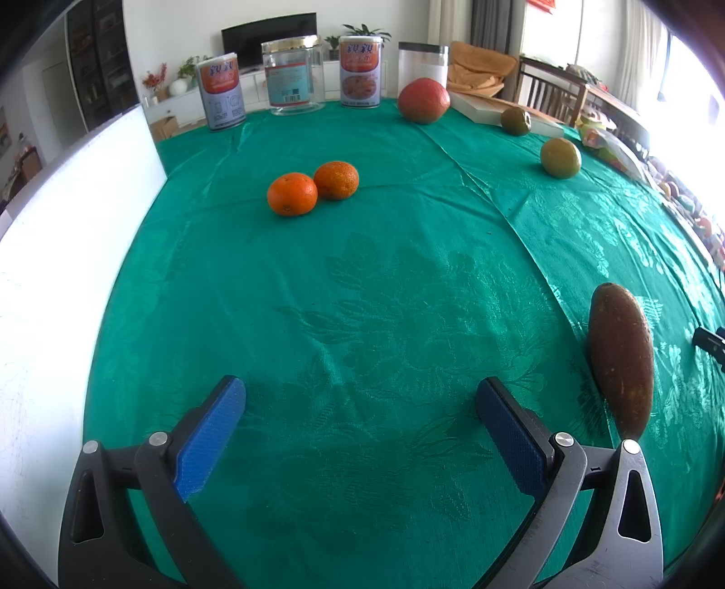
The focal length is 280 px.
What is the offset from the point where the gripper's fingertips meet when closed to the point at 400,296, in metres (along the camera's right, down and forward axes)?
(0.022, -0.037, 0.013)

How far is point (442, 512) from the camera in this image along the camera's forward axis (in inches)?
3.20

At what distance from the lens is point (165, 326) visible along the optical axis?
13.1 centimetres

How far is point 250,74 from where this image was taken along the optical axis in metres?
1.75

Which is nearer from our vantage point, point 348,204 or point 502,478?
point 502,478

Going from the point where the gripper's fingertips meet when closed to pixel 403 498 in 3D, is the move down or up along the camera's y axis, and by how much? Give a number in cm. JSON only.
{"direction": "down", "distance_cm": 4.1}

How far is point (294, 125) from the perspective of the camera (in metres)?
0.31

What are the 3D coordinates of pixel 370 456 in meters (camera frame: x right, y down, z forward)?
(0.005, 0.061, 0.097)

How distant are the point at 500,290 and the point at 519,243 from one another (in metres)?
0.05

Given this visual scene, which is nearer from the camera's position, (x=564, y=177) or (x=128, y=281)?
(x=128, y=281)

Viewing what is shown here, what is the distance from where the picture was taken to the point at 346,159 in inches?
9.29

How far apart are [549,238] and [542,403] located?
0.434 ft

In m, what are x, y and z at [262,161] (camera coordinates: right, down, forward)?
(-0.096, -0.136, 0.242)

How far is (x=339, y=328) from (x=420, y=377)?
44mm

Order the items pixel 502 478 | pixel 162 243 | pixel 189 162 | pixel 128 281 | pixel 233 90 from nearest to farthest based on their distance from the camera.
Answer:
1. pixel 502 478
2. pixel 128 281
3. pixel 162 243
4. pixel 189 162
5. pixel 233 90

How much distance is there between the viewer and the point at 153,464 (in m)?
0.05

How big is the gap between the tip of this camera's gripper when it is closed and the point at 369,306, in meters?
0.03

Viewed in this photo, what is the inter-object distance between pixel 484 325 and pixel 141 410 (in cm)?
18.1

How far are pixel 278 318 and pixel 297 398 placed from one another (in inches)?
1.68

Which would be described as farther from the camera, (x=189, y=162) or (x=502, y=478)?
(x=189, y=162)

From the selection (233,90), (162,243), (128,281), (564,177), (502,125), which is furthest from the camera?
(502,125)

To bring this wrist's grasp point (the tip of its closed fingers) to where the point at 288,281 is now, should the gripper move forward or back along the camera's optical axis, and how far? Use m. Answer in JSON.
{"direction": "forward", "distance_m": 0.019}

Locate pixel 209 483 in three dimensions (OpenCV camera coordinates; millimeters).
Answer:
(-62, 77, 86)

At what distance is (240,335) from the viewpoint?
0.13 meters

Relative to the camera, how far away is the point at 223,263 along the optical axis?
0.16m

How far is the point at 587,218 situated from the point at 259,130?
0.40m

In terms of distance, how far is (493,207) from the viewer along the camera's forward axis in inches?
7.64
